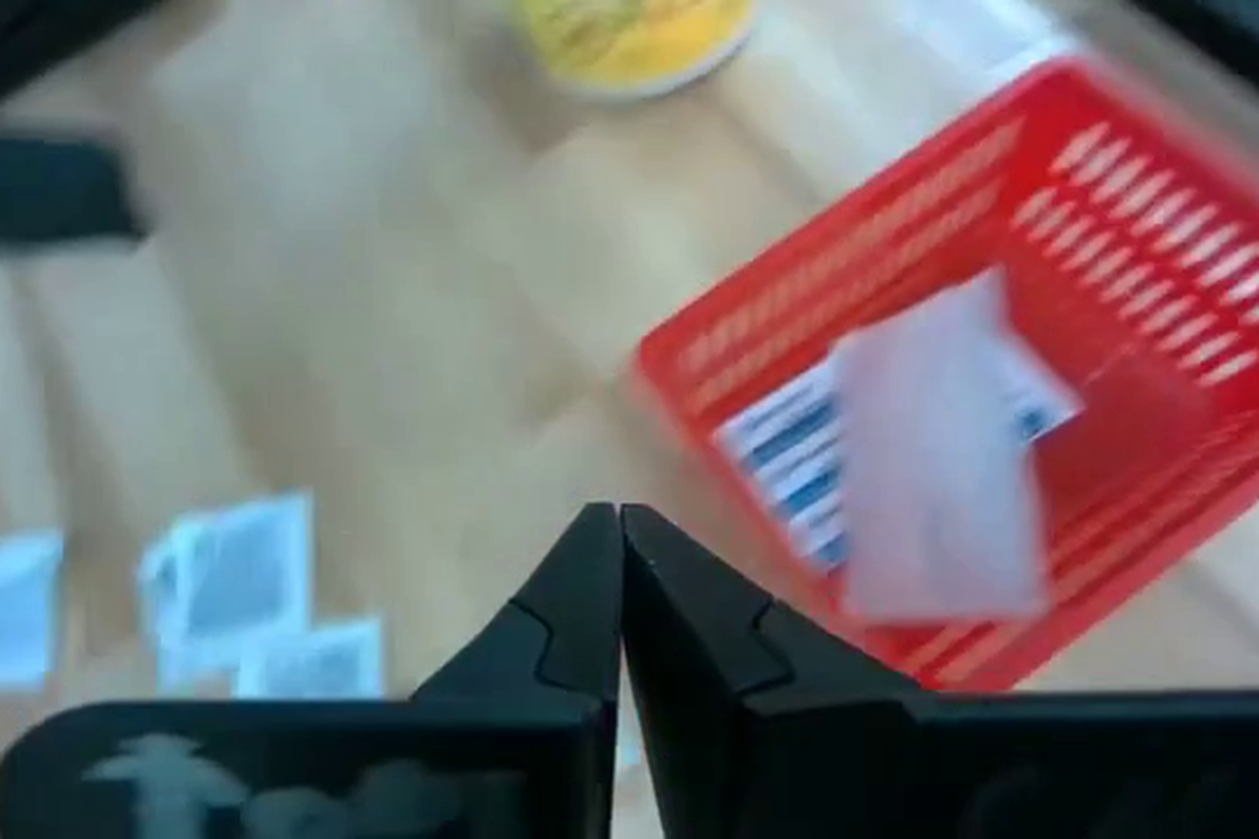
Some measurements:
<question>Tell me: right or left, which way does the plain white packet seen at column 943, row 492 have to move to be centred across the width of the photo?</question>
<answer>left</answer>
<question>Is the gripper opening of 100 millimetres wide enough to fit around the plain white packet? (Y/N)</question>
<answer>Y</answer>
